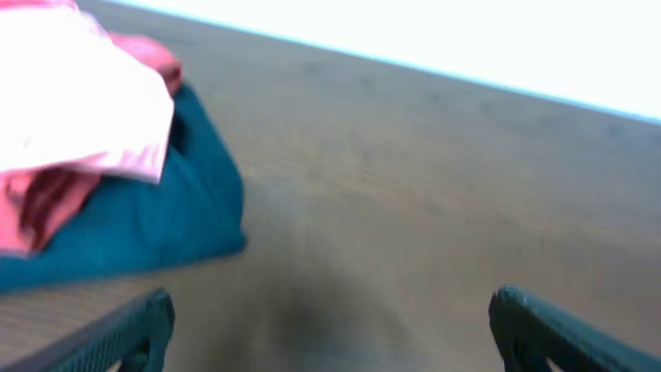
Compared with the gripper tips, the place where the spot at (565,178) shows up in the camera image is higher.
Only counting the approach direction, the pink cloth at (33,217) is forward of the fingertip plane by 89 millimetres.
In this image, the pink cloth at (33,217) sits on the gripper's left.
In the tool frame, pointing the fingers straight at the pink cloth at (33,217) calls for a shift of 168 millimetres left and 26 millimetres down.
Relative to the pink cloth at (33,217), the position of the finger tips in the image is lower.
